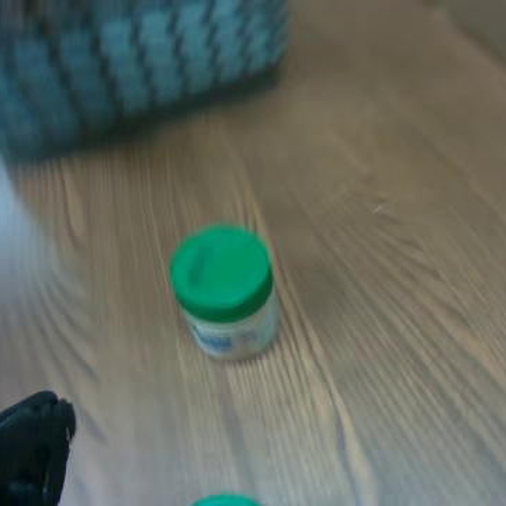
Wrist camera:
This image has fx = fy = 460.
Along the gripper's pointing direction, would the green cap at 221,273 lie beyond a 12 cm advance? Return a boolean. true
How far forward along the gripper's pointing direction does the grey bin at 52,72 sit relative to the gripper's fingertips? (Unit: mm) Approximately 365 mm.
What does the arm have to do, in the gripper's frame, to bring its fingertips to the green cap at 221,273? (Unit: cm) Go 6 cm left, 6 cm down and 19 cm forward.
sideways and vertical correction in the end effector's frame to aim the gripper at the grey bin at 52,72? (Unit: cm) To center the grey bin at 52,72 on the tool axis, the gripper moves 23 cm left and 5 cm up.
